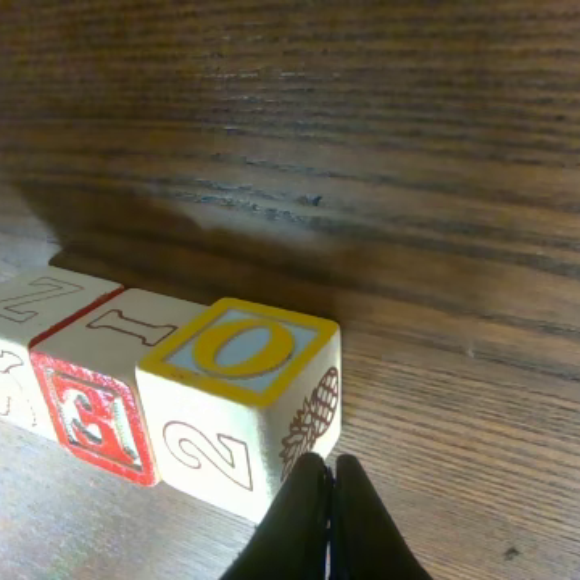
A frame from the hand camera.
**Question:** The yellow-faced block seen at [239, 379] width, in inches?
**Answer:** About 1.7 in

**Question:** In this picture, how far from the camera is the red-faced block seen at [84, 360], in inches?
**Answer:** About 4.2 in

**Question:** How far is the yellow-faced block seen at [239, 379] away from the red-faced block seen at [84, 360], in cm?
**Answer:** About 3.6 cm

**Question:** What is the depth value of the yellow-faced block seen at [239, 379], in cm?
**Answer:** About 9.3 cm

